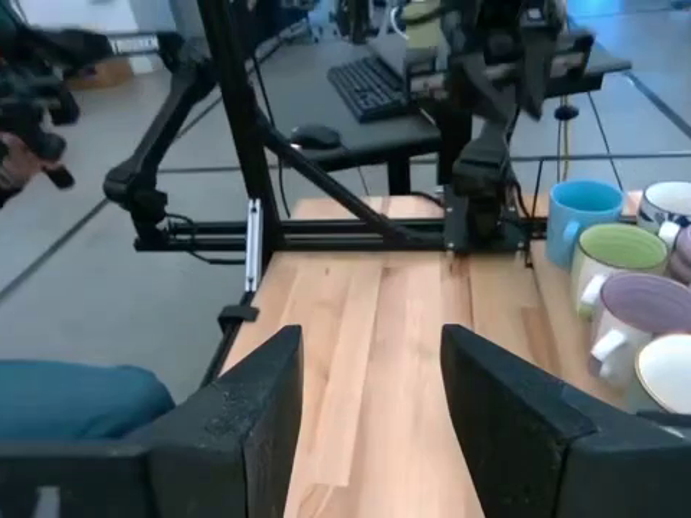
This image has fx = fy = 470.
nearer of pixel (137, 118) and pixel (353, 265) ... pixel (353, 265)
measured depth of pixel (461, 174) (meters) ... 0.7
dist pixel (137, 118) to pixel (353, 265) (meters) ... 4.1
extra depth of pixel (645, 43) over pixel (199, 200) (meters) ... 1.8
